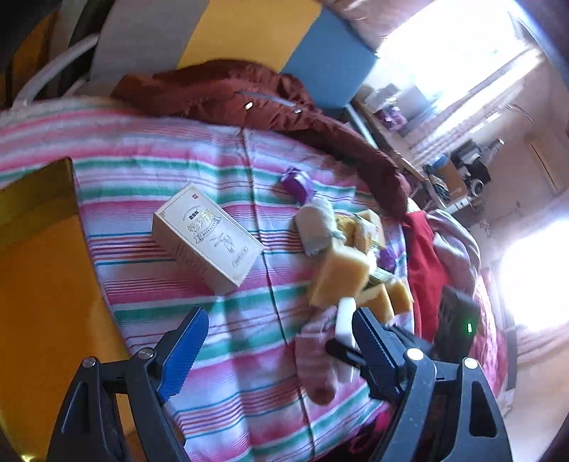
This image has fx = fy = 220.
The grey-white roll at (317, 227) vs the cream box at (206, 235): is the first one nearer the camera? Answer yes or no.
no
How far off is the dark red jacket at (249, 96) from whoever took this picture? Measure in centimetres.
~28.9 centimetres
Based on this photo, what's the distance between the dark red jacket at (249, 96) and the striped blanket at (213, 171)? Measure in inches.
~5.6 inches
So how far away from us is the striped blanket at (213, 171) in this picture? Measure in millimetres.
~285 millimetres
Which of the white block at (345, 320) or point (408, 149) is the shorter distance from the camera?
the white block at (345, 320)
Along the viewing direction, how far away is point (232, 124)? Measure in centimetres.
~31.7 centimetres
